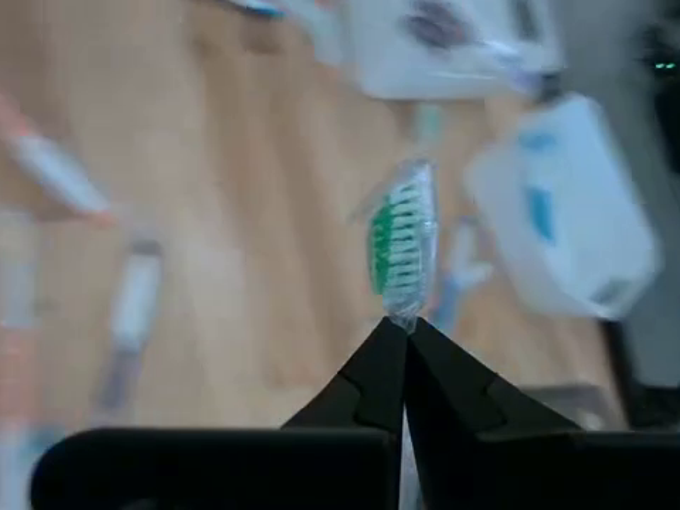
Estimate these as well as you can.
Camera distance of the spot at (490,387)?
[A] 2.9 cm
[B] 4.5 cm
[C] 6.9 cm
[D] 10.7 cm
Answer:
C
Camera distance of the spot at (271,258)?
[A] 60.7 cm
[B] 19.6 cm
[C] 34.4 cm
[D] 11.1 cm
Answer:
C
Camera distance of the spot at (118,95)?
[A] 31.2 cm
[B] 20.4 cm
Answer:
A
Camera distance of the green-bristled toothbrush at (401,244)?
[A] 18.5 cm
[B] 6.0 cm
[C] 3.4 cm
[D] 10.6 cm
Answer:
D
Camera distance of the spot at (30,85)?
[A] 57.0 cm
[B] 28.9 cm
[C] 222.2 cm
[D] 112.6 cm
Answer:
B
Camera distance of the spot at (155,145)?
[A] 31.8 cm
[B] 21.6 cm
[C] 46.9 cm
Answer:
A
From this vantage point, how far off is the spot at (17,91)?
[A] 50.5 cm
[B] 28.5 cm
[C] 16.1 cm
Answer:
B
For this image, determine the depth of the spot at (27,401).
[A] 26.1 cm
[B] 84.8 cm
[C] 47.0 cm
Answer:
A
